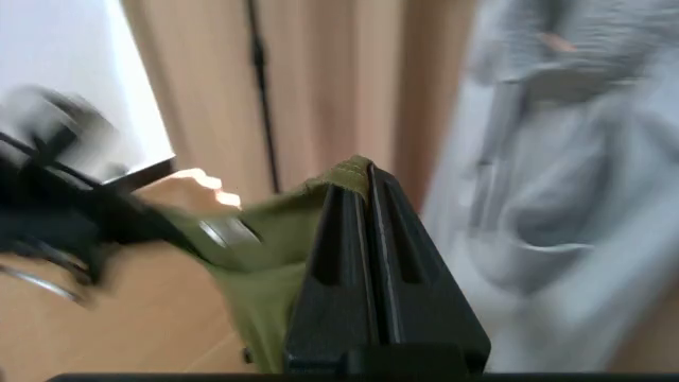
[INFO] nearer of point column 179, row 264 and point column 294, row 180: Point column 294, row 180.
[INFO] camera range to point column 231, row 187: 1.23 m.
[INFO] point column 294, row 180 to point column 231, row 187 straight line: 0.32 m.
